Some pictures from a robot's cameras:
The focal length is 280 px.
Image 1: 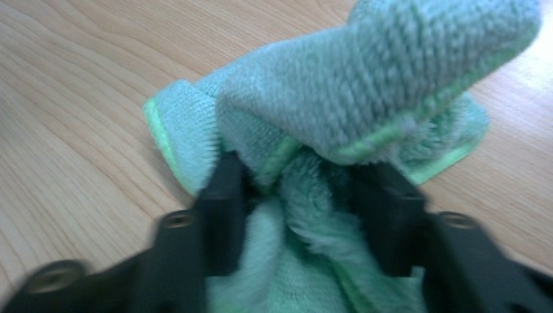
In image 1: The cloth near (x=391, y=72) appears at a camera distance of 5.9cm.
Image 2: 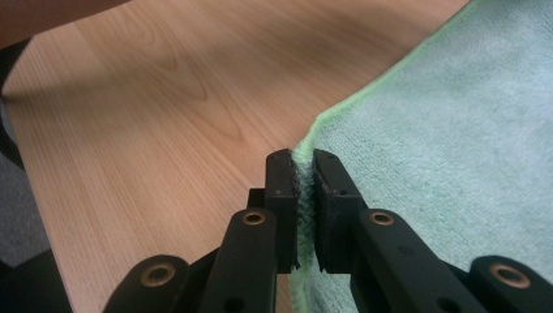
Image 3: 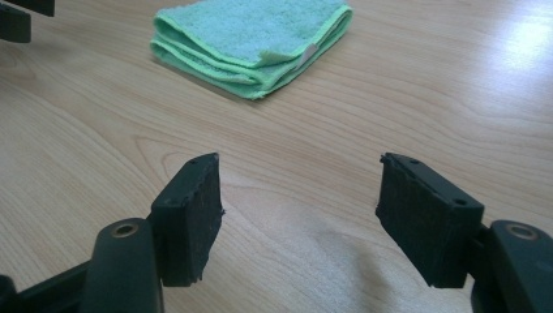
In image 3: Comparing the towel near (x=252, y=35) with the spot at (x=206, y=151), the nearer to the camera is the spot at (x=206, y=151).
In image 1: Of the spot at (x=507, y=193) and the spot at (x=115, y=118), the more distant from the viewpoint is the spot at (x=115, y=118).
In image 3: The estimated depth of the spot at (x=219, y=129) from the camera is 17.8cm.
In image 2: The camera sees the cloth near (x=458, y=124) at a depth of 14.0cm.
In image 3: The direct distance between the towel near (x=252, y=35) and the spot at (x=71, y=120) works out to 14.4cm.
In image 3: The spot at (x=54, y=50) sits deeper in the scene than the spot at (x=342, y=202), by 13.4cm.
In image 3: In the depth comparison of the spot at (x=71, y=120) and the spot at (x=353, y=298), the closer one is the spot at (x=353, y=298).
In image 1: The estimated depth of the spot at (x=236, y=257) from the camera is 7.7cm.
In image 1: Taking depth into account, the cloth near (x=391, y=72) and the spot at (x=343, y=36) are 1.4cm apart.
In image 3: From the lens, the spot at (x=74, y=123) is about 19.4cm away.
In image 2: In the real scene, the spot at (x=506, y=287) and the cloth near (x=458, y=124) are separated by 11.0cm, point to point.
